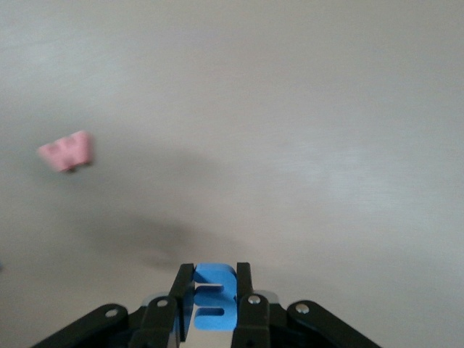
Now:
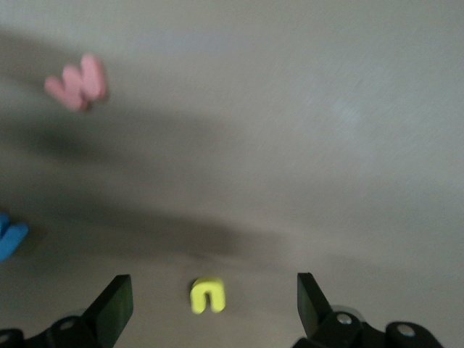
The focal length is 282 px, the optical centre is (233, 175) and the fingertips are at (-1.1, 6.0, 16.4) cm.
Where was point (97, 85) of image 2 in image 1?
[83, 155]
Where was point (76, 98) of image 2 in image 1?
[62, 165]
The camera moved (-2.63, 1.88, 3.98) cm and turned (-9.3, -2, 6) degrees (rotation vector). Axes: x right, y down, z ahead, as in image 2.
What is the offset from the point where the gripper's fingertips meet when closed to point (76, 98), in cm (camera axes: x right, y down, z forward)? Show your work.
In image 1: (62, 165)
Lens distortion: small
Corrected for the turn = (62, 165) rotated by (9.3, 2, -6) degrees = (70, 137)
Shift in y = 137 - 98 = 39 px
Pixels from centre = 137 - 175 = -38 px
Depth = (focal length × move down - pixels from centre × move ahead) / shift = (282 × 1.88 - (-38) × 3.98) / 39 = (530.16 - (-151.24)) / 39 = 681.4 / 39 = 17.5 cm
Right of the camera ≈ -9.9 cm
Down from the camera ≈ -4.8 cm
From the fingertips = (right, down, depth) - fingertips = (-9.9, -4.8, 17.5) - (-1.1, 6.0, 16.4) = (-8.8, -10.8, 1.1) cm
If I closed now, would that point be between the fingertips? no
